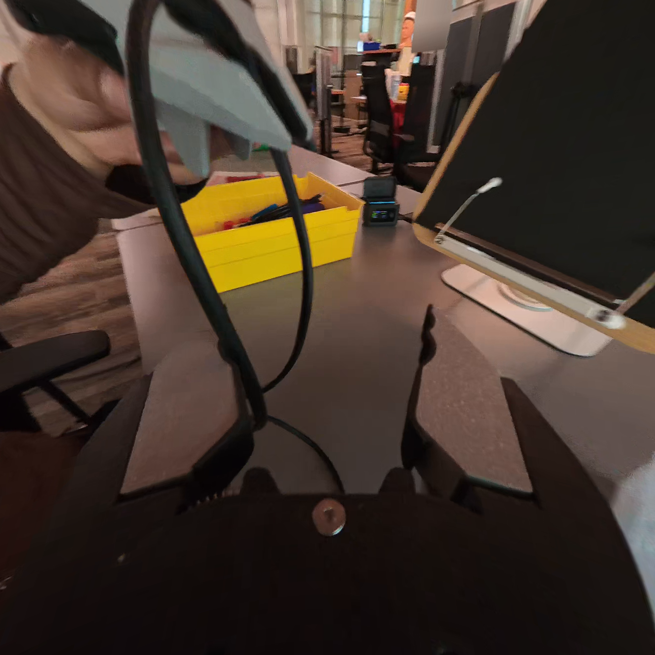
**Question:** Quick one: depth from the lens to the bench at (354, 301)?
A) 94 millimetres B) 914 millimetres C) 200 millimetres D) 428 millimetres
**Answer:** D)

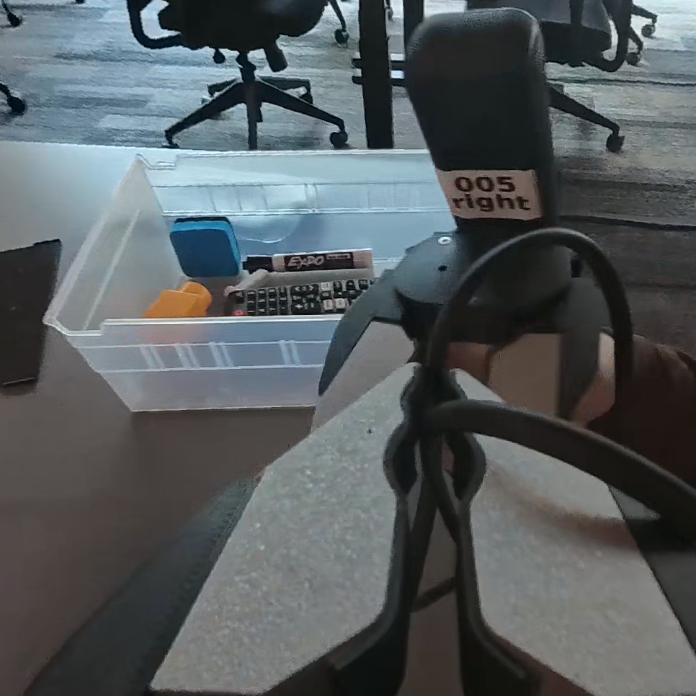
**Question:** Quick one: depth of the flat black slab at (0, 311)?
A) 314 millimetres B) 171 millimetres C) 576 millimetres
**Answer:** C)

